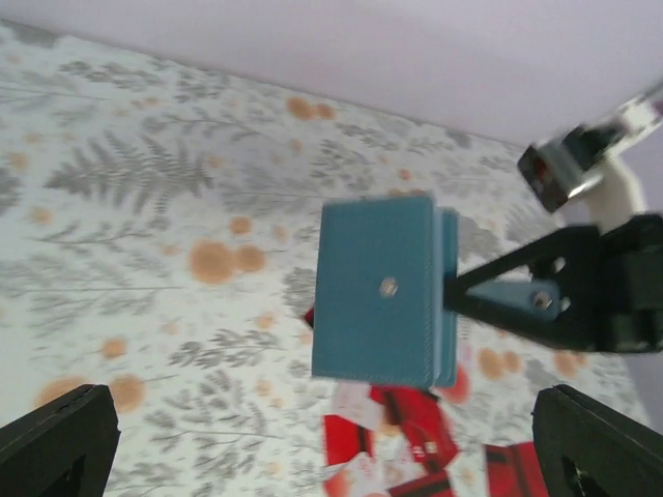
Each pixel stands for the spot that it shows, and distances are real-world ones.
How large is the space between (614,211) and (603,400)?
1.661 feet

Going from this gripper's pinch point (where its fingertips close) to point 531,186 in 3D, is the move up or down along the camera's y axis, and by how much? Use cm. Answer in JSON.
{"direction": "up", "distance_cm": 7.4}

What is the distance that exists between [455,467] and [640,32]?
626mm

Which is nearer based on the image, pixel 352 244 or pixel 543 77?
pixel 352 244

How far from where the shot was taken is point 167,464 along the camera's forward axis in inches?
13.63

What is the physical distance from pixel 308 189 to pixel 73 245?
0.262 m

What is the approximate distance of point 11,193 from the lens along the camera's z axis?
37.5 cm

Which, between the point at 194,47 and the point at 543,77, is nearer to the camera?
the point at 194,47

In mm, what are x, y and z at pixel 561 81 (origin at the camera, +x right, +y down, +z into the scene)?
(353, -257, 693)

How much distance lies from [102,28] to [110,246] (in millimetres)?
257

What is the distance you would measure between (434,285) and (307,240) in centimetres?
27.6

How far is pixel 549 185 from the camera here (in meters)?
0.281

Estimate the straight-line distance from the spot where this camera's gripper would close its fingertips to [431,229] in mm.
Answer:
173

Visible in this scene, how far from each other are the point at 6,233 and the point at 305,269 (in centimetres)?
27.5

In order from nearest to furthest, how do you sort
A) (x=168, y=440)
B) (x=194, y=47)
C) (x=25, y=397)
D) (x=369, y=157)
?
(x=25, y=397), (x=168, y=440), (x=194, y=47), (x=369, y=157)

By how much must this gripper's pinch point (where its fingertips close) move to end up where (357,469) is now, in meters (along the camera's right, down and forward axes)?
(0.026, 0.173, 0.324)

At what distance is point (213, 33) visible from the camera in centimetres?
50.9

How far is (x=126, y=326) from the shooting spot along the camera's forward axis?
0.375 metres

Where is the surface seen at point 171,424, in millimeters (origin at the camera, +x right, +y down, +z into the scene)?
(-131, 143, 360)

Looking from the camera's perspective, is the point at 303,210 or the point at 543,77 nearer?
the point at 303,210

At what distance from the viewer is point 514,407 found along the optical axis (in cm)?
55.2

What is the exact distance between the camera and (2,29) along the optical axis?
1.428 ft

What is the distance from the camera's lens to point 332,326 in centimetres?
25.6

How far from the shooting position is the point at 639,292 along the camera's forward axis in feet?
0.712

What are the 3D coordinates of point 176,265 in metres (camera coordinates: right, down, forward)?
(-0.147, 0.016, 0.420)

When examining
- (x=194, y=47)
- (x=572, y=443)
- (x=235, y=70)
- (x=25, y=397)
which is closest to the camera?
(x=572, y=443)

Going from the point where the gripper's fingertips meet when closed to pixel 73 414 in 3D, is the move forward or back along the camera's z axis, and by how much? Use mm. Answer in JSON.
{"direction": "back", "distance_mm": 17}
